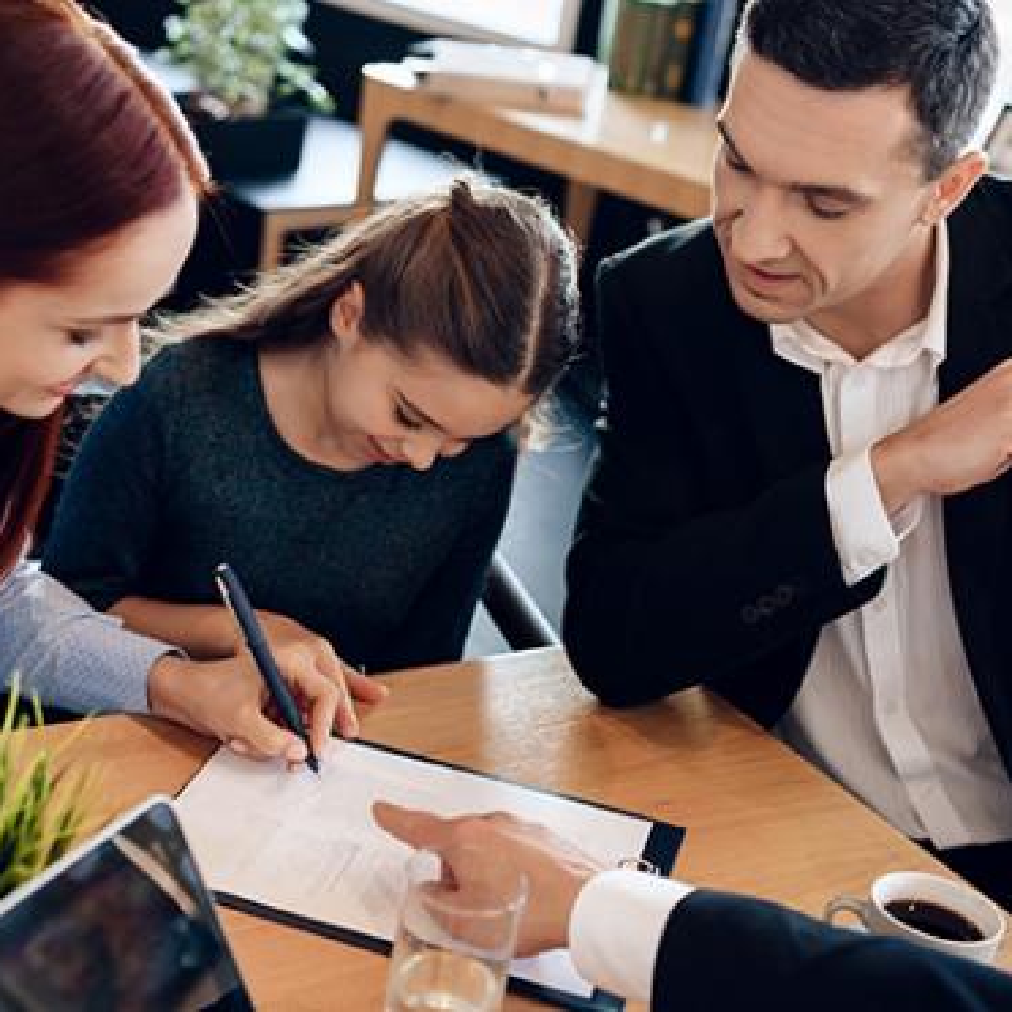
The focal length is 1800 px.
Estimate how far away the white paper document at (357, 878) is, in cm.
131.4
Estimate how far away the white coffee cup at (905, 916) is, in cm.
123.4
